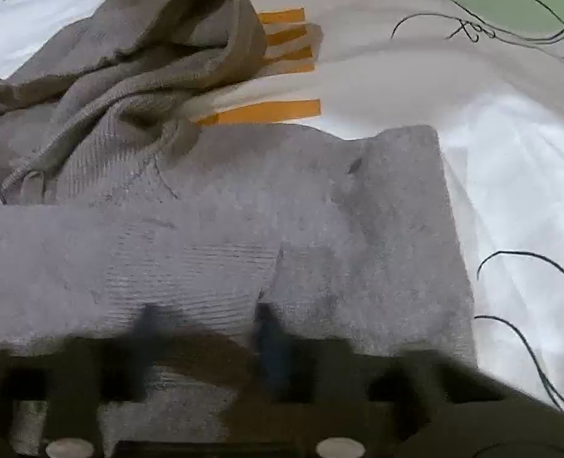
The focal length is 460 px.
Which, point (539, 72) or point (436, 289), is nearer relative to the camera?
point (436, 289)

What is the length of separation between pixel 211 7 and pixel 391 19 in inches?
4.92

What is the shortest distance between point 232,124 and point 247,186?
4.9cm

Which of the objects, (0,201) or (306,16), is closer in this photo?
(0,201)

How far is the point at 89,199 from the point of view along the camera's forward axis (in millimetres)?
213

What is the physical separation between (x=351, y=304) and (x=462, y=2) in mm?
268

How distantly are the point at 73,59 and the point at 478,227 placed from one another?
28.5 centimetres

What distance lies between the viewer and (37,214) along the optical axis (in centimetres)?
20.7

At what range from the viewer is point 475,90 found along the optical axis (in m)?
0.219

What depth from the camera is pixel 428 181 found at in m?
0.175

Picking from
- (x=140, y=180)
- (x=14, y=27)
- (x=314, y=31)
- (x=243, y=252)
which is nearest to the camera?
(x=243, y=252)

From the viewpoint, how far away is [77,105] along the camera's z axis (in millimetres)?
256

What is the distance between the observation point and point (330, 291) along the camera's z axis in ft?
0.509

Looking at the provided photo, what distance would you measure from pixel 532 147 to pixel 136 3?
31.9 centimetres

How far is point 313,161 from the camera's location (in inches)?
8.07

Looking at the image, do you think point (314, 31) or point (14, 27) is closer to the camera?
point (314, 31)

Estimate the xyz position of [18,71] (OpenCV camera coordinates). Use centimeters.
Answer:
(-19.9, -12.2, 29.3)

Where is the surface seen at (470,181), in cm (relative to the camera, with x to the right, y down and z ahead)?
(8.3, -2.0, 18.8)

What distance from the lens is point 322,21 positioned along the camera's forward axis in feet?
1.010

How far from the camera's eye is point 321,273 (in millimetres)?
162

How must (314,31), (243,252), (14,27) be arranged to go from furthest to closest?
(14,27)
(314,31)
(243,252)

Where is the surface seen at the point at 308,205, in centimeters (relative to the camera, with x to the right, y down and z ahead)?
(1.1, -1.0, 18.7)

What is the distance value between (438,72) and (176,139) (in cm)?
14.9
